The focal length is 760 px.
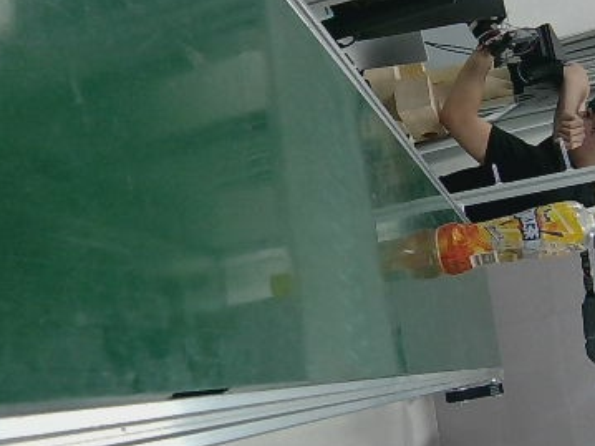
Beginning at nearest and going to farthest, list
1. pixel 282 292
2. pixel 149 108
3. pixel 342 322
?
1. pixel 149 108
2. pixel 282 292
3. pixel 342 322

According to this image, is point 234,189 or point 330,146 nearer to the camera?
point 234,189

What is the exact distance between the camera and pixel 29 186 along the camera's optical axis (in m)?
0.211

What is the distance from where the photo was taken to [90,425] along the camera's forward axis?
0.221 meters

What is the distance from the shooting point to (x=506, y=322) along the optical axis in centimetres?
174.4

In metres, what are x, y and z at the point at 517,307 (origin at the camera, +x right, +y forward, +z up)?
(0.512, 1.743, -0.197)

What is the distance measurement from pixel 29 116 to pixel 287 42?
0.290 meters

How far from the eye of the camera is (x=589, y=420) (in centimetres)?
163.6

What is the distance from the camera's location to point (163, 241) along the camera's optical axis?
27.8 centimetres

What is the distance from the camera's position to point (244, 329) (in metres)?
0.337

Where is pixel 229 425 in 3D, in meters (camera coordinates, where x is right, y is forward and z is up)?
(-0.027, 0.311, -0.081)

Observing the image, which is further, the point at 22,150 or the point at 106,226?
the point at 106,226

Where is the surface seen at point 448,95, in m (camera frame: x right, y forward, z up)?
(0.401, 1.998, 0.340)

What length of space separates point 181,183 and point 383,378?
34.2 centimetres

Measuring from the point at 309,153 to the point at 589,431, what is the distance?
139.5cm

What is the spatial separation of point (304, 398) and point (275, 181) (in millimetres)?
115

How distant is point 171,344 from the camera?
271 millimetres

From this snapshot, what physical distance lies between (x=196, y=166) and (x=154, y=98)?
3.5 cm

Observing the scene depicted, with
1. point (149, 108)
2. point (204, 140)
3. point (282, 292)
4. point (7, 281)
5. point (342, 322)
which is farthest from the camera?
point (342, 322)

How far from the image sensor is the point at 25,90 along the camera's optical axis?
0.217 meters

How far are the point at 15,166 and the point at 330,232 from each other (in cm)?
31.3

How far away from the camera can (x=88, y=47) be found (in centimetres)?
25.3

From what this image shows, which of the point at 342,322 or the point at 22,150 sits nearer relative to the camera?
the point at 22,150
